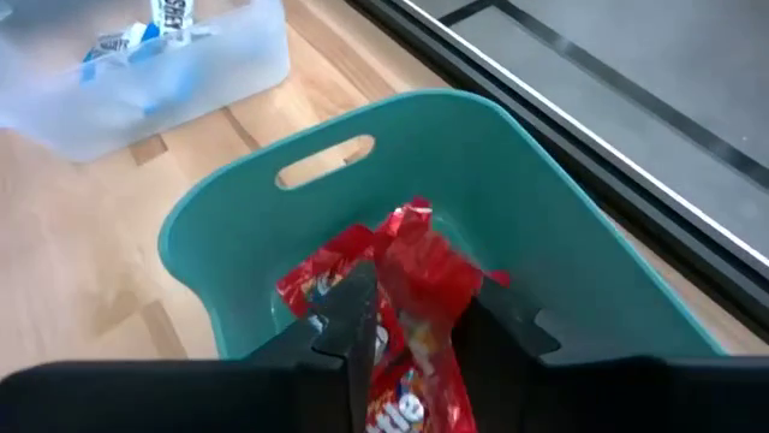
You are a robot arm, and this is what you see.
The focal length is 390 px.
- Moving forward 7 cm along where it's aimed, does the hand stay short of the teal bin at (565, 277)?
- no
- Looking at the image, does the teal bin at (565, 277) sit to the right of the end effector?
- yes
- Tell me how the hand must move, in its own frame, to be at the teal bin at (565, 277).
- right: 6.4 cm / down: 2.5 cm / forward: 4.6 cm
